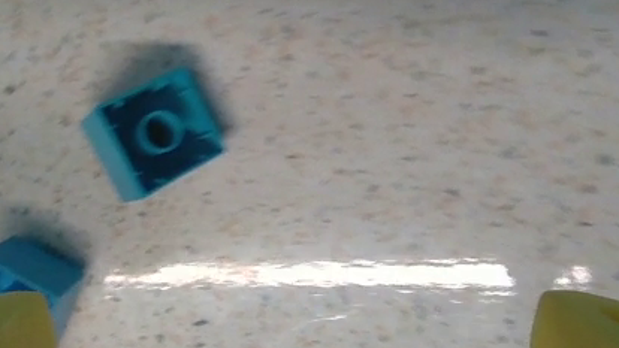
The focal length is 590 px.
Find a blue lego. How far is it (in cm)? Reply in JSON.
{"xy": [153, 135], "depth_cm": 18.6}
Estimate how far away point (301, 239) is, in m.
0.20
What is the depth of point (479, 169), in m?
0.19
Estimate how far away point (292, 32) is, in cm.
19.2
